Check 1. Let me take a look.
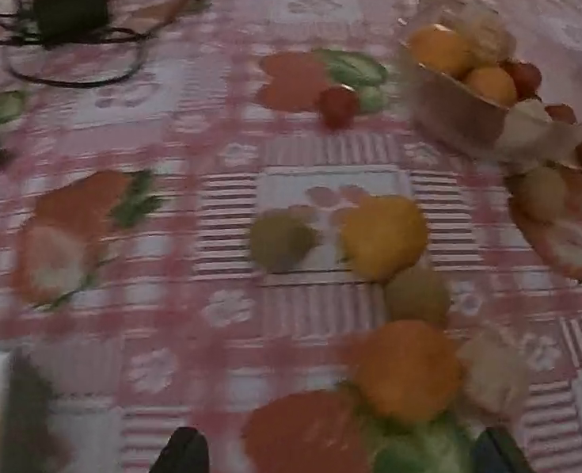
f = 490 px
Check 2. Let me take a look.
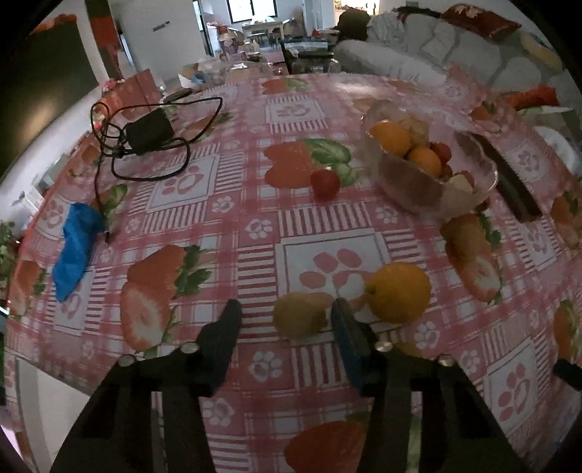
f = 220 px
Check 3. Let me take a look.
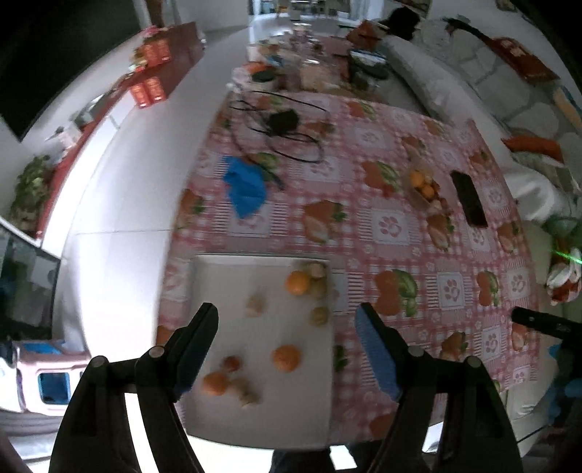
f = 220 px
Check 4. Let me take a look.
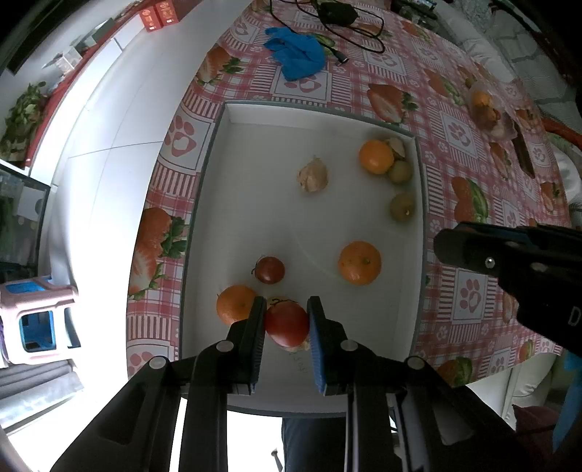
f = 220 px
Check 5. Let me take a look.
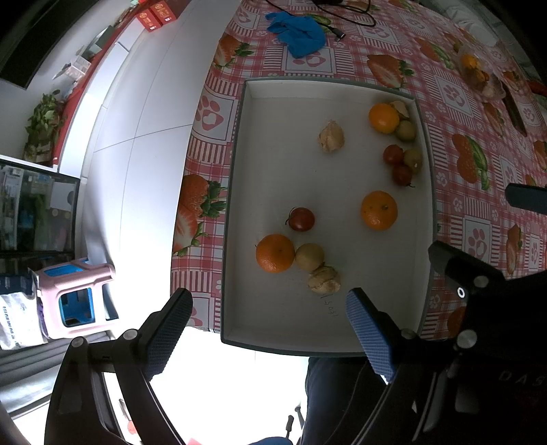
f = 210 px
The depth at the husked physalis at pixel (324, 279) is 0.179 metres.
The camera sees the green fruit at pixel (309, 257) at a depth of 0.185 metres.
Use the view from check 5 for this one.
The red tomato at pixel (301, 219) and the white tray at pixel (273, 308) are 0.096 metres apart.
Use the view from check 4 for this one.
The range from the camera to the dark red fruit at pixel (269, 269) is 0.180 metres.
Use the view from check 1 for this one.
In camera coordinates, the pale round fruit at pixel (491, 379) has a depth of 0.170 metres.
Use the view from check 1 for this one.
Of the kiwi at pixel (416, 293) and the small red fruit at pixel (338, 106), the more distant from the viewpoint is the small red fruit.
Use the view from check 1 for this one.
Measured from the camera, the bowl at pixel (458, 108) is 0.224 metres away.
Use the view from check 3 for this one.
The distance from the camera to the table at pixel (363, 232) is 0.369 metres.
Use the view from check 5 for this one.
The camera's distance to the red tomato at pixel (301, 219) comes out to 0.191 metres.
